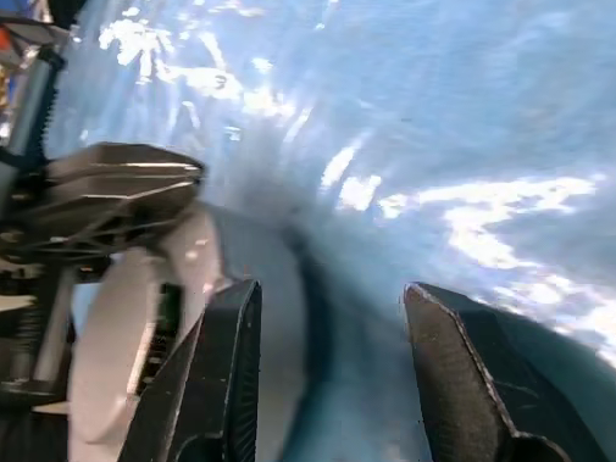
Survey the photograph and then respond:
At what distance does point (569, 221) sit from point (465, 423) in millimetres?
44

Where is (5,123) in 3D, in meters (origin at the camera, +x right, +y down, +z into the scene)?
(-0.101, -0.036, 0.153)

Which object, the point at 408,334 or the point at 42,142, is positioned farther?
the point at 42,142

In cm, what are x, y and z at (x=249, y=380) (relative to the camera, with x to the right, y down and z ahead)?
(-1.0, 2.4, 7.6)

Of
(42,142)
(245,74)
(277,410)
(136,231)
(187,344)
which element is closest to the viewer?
(187,344)

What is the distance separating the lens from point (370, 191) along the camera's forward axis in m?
0.131

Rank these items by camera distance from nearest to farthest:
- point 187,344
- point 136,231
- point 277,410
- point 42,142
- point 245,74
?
point 187,344 → point 277,410 → point 136,231 → point 42,142 → point 245,74

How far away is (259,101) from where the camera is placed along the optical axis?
19.2cm

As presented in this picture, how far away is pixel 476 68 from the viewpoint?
11.4 cm

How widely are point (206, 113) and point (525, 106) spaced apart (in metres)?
0.162

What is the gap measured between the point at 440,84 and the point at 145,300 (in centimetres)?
9.2

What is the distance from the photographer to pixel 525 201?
9.8 centimetres

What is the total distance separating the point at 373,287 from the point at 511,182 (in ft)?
0.135

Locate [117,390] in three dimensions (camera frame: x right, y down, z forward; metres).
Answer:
(-0.046, 0.039, 0.111)

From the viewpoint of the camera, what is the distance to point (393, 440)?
0.352 ft

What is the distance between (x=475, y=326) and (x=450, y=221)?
4.0cm

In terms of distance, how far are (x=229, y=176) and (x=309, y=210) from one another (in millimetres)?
60

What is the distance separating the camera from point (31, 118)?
0.510ft

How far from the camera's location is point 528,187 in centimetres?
9.8

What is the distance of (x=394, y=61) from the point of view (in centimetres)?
13.5

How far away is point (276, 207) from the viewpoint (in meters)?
0.166

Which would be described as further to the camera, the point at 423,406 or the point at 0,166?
the point at 0,166

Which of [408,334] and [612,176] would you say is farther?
[408,334]
